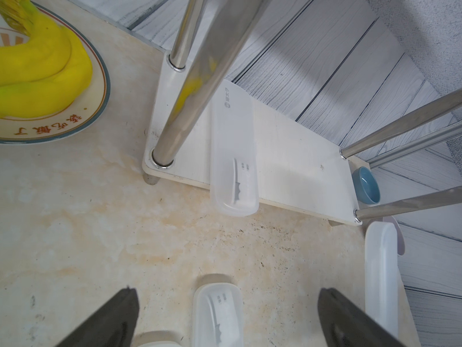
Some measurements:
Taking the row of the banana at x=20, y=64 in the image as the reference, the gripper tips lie below it.
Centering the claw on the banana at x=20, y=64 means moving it 0.194 m to the left and 0.100 m up.
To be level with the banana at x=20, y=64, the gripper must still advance 0.154 m.
